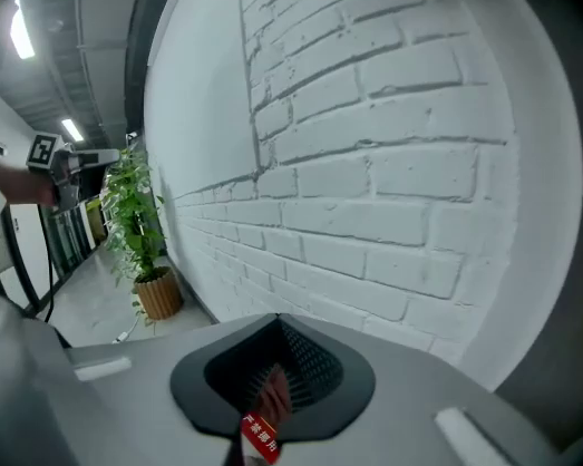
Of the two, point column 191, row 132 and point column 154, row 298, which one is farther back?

Point column 154, row 298.

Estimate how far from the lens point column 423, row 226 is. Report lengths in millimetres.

Roughly 181 millimetres.

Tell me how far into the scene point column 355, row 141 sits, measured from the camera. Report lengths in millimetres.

Roughly 207 millimetres.

